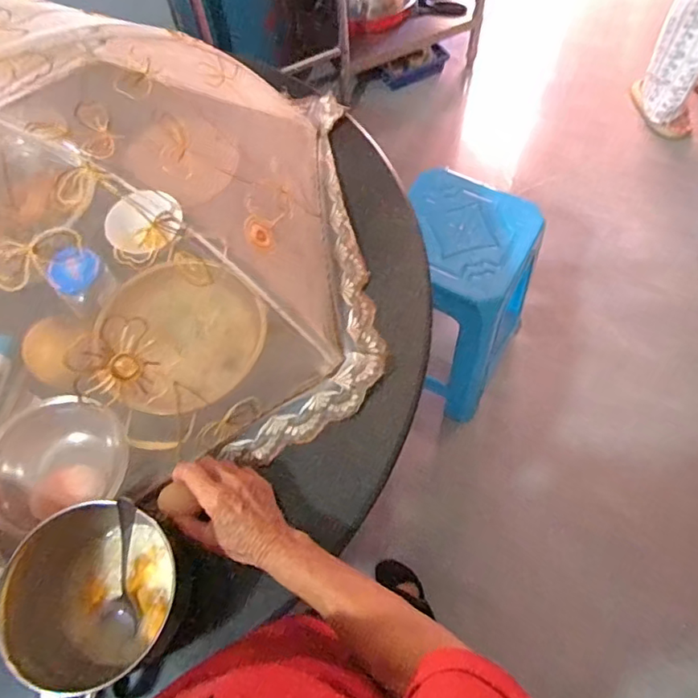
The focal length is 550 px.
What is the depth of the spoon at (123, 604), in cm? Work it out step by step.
Edge pixels: (121, 497), (121, 634)
Physical size across the view ≈ 12.4 cm
Apparent size = 634 − 497 = 137 px
Distance from the camera = focal length × physical size ÷ apparent size = 550 × 12.4 ÷ 137 = 49.8 cm
